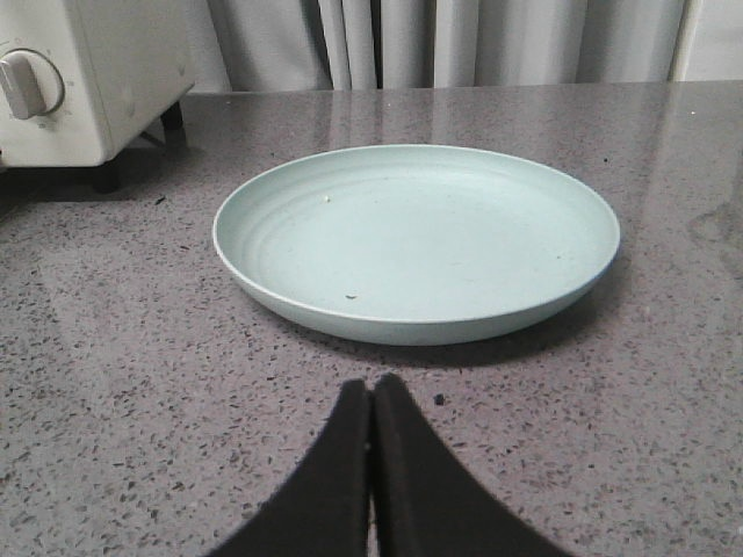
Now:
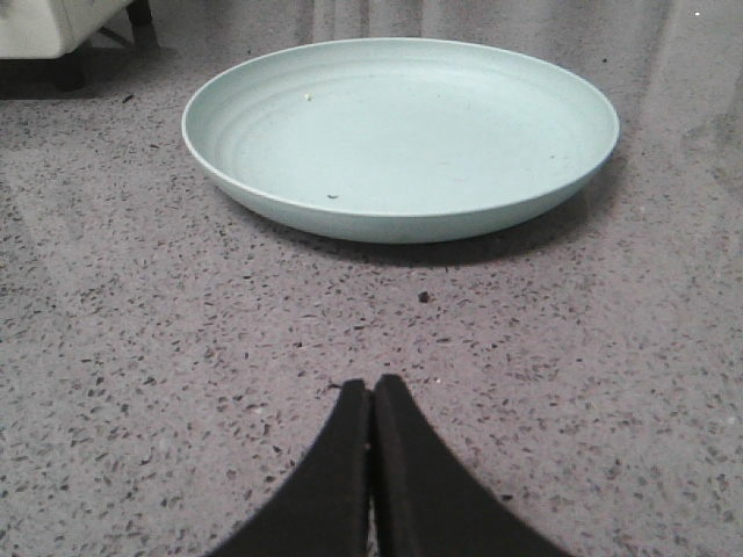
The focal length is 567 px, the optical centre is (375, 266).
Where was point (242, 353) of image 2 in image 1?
[265, 457]
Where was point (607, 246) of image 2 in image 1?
[615, 347]
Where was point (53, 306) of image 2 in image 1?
[89, 409]
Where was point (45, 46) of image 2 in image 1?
[88, 156]
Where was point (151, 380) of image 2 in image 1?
[179, 484]
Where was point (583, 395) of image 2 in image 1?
[596, 503]
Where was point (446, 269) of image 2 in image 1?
[460, 371]
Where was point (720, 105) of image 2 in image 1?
[718, 203]
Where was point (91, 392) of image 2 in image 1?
[122, 497]
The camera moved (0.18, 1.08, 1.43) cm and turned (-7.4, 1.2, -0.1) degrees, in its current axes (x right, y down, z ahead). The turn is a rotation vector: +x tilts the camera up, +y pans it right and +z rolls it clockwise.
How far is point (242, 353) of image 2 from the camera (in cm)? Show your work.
Match in image 1: (265, 457)
Lens distortion: small
Corrected for the turn = (265, 457) rotated by (7.4, -1.2, 0.1) degrees = (256, 379)
Shift in y = 379 - 353 = 26 px
Pixels from centre = 379 - 266 = 113 px
Depth = (focal length · move down - pixels from centre · move ahead) / shift = (567 · 1.08 - 113 · 1.43) / 26 = (612.36 - 161.59) / 26 = 450.77 / 26 = 17.3 cm
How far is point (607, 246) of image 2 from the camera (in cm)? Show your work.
Match in image 1: (615, 347)
Lens distortion: small
Corrected for the turn = (615, 347) rotated by (7.4, -1.2, 0.1) degrees = (599, 273)
Shift in y = 273 - 246 = 27 px
Pixels from centre = 273 - 266 = 7 px
Depth = (focal length · move down - pixels from centre · move ahead) / shift = (567 · 1.08 - 7 · 1.43) / 27 = (612.36 - 10.01) / 27 = 602.35 / 27 = 22.3 cm
